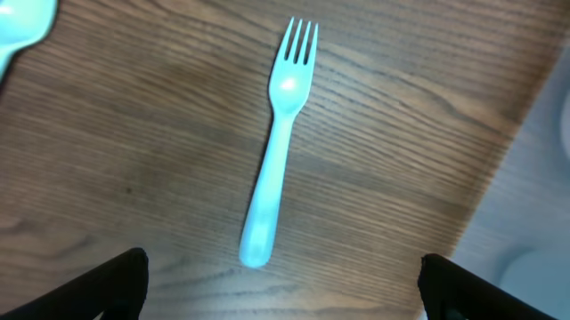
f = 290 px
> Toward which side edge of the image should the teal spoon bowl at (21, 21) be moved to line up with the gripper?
right
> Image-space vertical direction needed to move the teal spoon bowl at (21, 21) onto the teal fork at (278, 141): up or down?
down
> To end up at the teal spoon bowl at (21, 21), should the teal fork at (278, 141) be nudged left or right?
left
